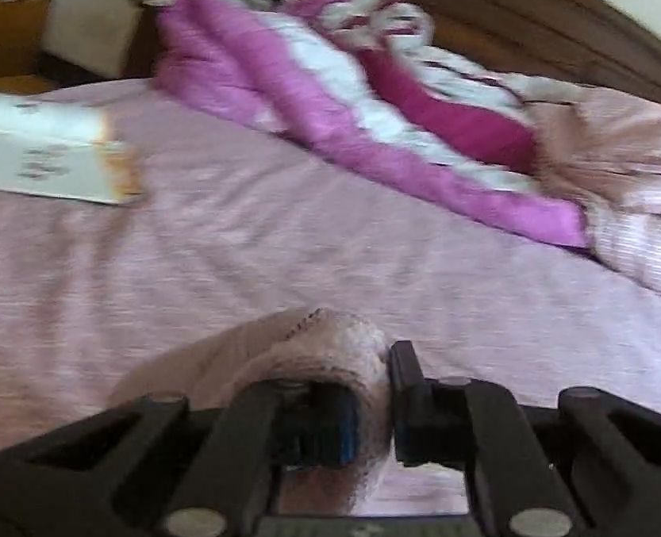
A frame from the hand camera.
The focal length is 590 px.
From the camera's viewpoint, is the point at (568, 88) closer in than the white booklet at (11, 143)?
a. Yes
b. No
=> b.
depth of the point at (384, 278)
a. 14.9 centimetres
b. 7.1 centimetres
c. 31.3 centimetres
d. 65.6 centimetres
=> d.
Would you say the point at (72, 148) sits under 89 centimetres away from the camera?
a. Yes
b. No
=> a.
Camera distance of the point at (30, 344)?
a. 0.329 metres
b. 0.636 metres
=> a.
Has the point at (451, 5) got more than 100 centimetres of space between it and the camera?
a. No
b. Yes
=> b.
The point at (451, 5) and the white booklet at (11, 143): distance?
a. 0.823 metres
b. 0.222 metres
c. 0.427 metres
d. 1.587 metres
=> d.
